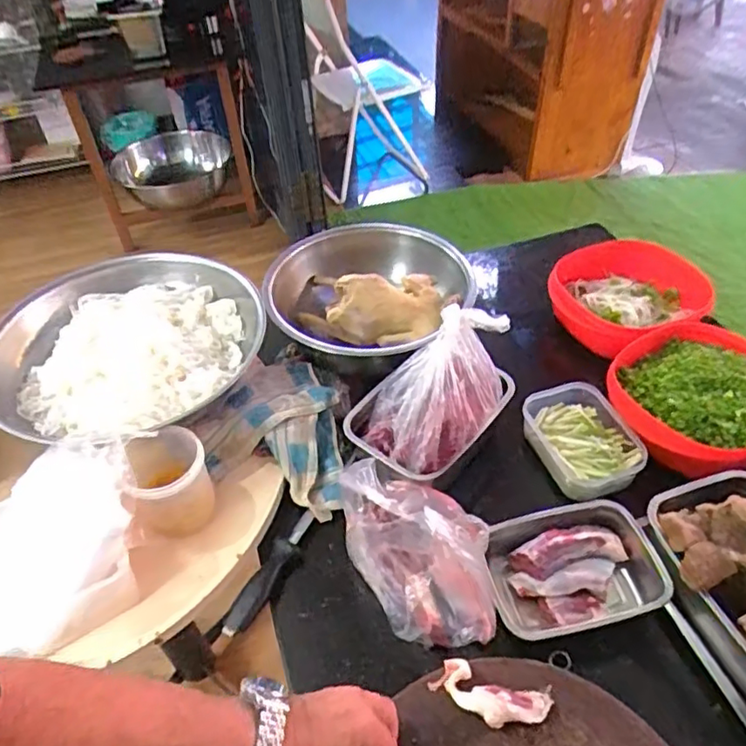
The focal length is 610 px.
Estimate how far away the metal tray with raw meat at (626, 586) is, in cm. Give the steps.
Edge pixels: (496, 607), (664, 564)
Real span ~ 19.1 cm
Span in the image = sqrt((664 - 496)**2 + (607 - 564)**2) = 173 px
Distance = focal length * real span / span in the image = 610 * 19.1 / 173 = 67.3 cm
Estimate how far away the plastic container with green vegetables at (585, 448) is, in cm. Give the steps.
Edge pixels: (549, 389), (617, 491)
Real span ~ 16.0 cm
Span in the image = sqrt((617 - 549)**2 + (491 - 389)**2) = 123 px
Distance = focal length * real span / span in the image = 610 * 16.0 / 123 = 79.3 cm
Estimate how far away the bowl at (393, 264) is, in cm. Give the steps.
Edge pixels: (261, 290), (477, 290)
Real span ~ 33.4 cm
Span in the image = 477 - 261 = 216 px
Distance = focal length * real span / span in the image = 610 * 33.4 / 216 = 94.3 cm
